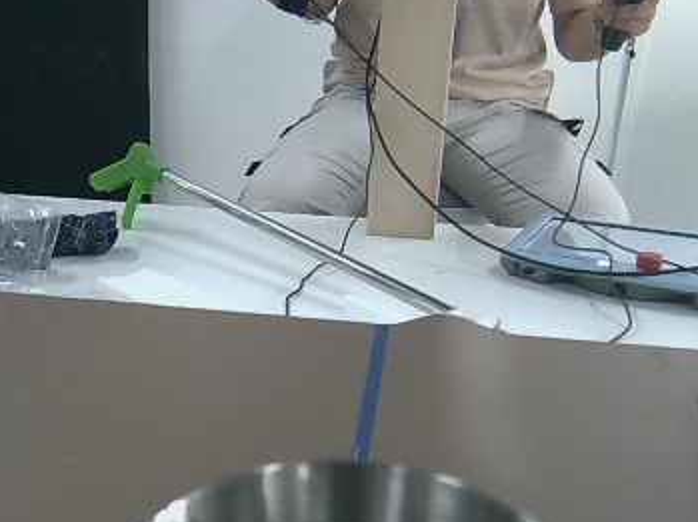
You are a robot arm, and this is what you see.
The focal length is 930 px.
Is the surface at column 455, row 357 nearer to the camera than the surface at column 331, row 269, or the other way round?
The surface at column 455, row 357
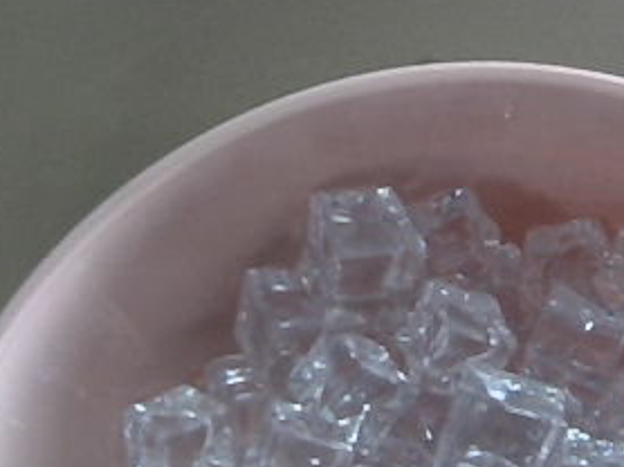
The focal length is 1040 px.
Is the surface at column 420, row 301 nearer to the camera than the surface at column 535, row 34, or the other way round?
The surface at column 420, row 301
